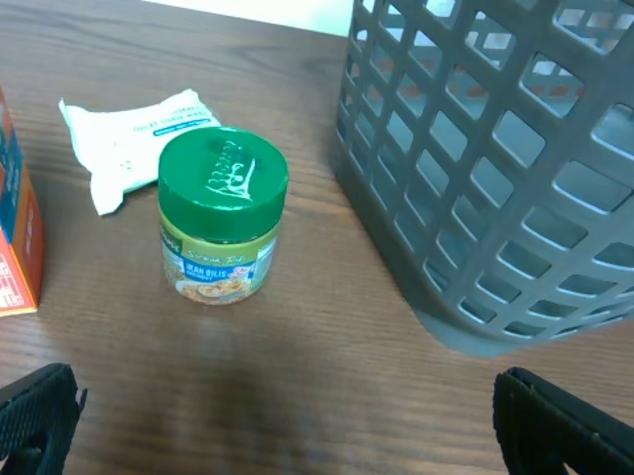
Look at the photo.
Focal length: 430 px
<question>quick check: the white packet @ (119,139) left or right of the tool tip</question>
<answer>left</answer>
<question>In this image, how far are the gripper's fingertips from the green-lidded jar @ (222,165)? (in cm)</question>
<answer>14.2 cm</answer>
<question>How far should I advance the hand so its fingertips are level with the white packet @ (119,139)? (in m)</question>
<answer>0.217 m</answer>
